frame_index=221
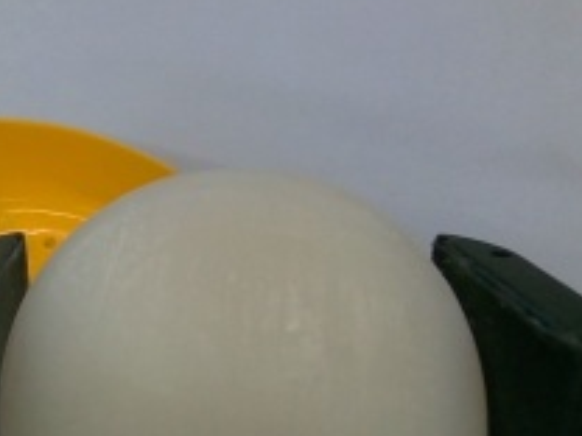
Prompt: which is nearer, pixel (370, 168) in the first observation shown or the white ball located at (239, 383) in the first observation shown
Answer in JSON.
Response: {"answer": "white ball located at (239, 383) in the first observation shown"}

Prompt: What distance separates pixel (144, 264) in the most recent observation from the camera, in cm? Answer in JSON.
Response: {"answer_cm": 6.9}

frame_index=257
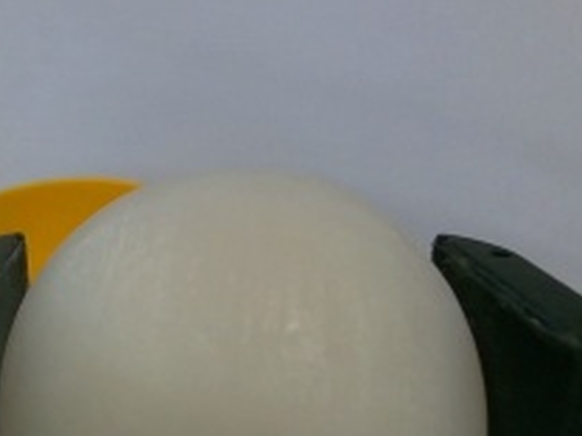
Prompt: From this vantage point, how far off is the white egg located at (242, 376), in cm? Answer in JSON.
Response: {"answer_cm": 6.5}

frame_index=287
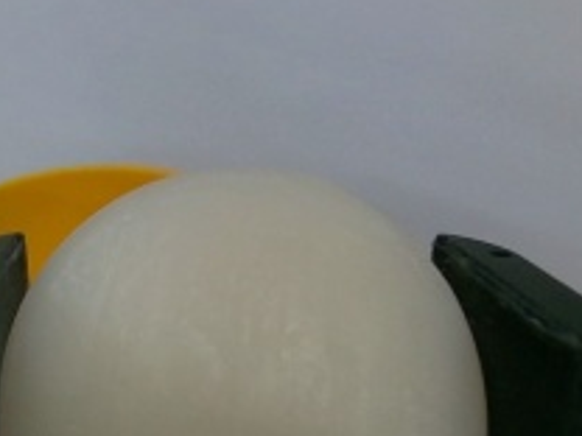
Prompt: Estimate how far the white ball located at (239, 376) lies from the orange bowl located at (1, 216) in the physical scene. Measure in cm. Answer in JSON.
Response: {"answer_cm": 6.9}

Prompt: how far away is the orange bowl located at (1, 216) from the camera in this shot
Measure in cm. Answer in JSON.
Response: {"answer_cm": 10.9}

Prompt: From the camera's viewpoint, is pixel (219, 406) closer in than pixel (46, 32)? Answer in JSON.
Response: {"answer": true}

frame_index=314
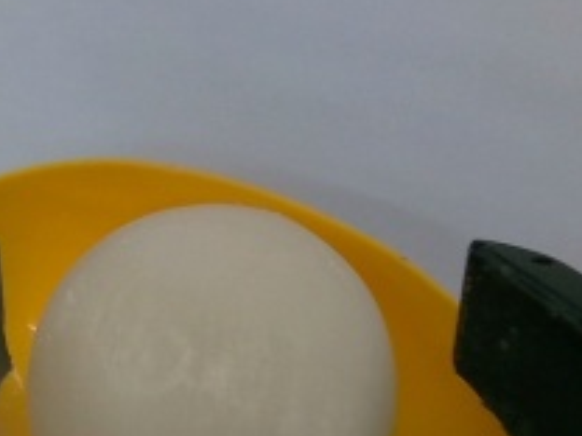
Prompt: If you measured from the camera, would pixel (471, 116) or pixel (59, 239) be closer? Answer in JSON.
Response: {"answer": "pixel (59, 239)"}

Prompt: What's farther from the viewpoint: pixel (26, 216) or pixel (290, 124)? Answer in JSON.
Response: {"answer": "pixel (290, 124)"}

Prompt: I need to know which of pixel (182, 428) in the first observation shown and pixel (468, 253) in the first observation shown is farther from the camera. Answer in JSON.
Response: {"answer": "pixel (468, 253) in the first observation shown"}

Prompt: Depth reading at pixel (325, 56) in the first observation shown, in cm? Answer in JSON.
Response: {"answer_cm": 26.2}

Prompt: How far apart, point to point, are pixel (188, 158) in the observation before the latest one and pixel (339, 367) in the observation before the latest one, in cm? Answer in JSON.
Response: {"answer_cm": 12.9}

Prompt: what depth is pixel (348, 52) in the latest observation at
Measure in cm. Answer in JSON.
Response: {"answer_cm": 21.1}

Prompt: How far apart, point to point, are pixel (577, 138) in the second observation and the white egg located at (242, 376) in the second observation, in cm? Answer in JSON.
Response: {"answer_cm": 20.8}

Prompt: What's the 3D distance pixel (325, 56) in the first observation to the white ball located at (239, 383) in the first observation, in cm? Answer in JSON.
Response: {"answer_cm": 21.6}

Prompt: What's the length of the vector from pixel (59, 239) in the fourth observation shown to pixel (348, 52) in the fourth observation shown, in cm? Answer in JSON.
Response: {"answer_cm": 12.7}

